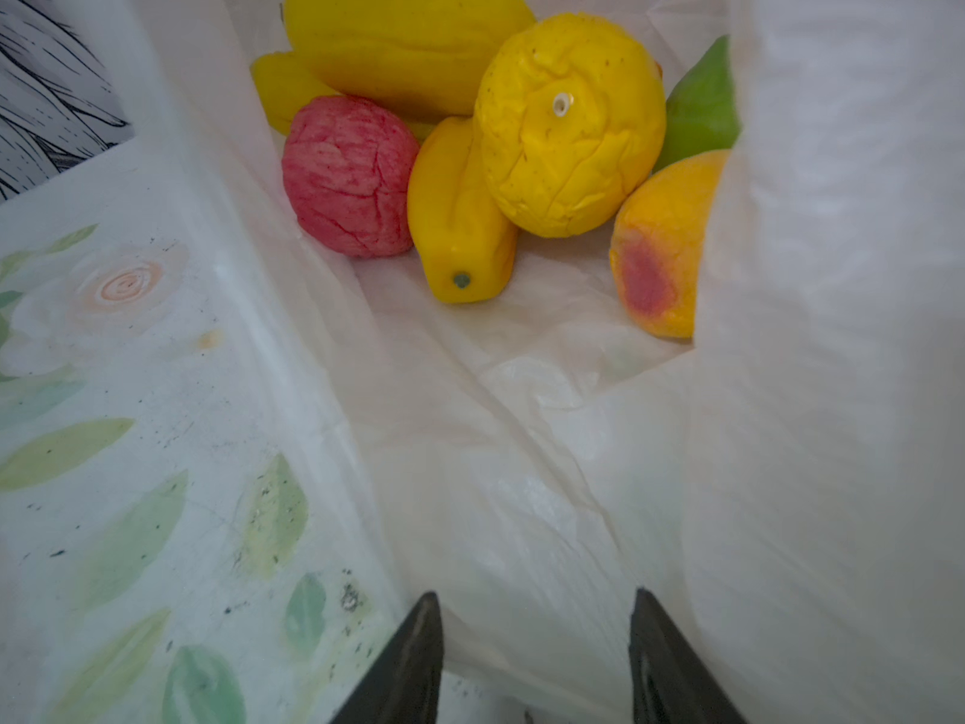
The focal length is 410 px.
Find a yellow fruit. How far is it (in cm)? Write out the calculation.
Pixel: (569, 107)
Endpoints: (480, 139), (665, 108)
Size in pixels = sqrt((665 - 480)^2 + (139 - 108)^2) = 188 px
Physical size: about 6.7 cm
Depth = focal length * physical size / size in pixels = 410 * 6.7 / 188 = 14.6 cm
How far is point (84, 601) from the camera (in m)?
0.138
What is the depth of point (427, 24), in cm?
17.4
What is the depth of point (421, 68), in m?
0.185
